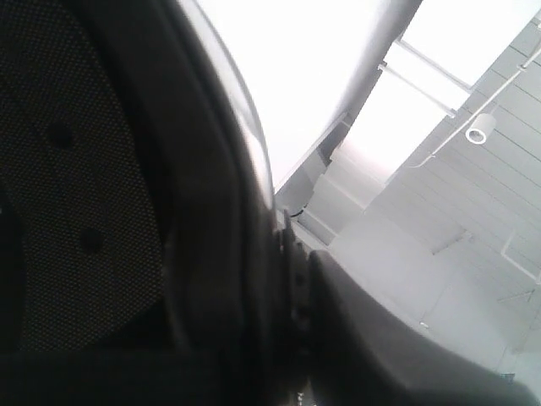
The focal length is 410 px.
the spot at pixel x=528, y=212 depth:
4.49m.
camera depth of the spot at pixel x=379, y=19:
2.61m.
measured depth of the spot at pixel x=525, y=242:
4.84m.
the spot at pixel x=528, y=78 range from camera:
3.48m.
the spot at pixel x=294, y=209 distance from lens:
5.83m.
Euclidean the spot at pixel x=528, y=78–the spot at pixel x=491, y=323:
3.43m.
